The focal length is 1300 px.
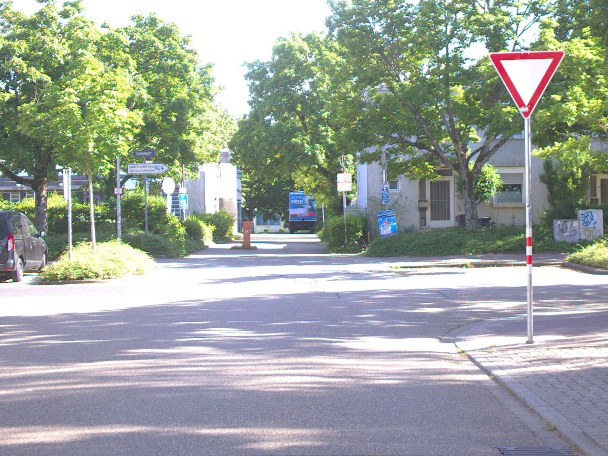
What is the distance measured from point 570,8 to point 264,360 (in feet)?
98.2

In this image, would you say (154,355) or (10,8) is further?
(10,8)

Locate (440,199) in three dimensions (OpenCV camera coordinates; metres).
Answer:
(5.48, -1.12, 52.18)

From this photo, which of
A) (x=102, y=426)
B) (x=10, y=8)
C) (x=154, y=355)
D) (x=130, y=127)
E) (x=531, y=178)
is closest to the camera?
(x=102, y=426)

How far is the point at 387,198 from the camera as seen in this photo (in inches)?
2038

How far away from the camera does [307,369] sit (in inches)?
504

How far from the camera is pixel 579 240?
4143 centimetres

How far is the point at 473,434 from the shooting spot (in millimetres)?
8983

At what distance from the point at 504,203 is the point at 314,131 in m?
20.9

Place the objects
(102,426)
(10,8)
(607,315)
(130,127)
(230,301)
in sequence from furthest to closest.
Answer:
(10,8) → (130,127) → (230,301) → (607,315) → (102,426)

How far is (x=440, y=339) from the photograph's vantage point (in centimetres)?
1550

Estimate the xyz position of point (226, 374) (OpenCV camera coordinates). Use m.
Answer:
(-0.74, 1.39, 12.47)

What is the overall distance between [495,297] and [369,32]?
68.6ft

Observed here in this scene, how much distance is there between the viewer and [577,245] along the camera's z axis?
41.1 meters

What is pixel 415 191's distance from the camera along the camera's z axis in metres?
51.9

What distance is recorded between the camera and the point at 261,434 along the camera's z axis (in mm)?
9015

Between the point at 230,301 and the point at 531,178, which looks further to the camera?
the point at 531,178

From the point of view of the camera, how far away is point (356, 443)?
8.72m

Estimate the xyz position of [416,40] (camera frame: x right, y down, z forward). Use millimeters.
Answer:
(3633, -5996, 41892)

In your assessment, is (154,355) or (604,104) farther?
(604,104)

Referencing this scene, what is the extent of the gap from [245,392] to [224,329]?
6066 mm

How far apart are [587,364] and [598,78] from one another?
22730mm

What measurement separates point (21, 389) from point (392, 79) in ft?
101
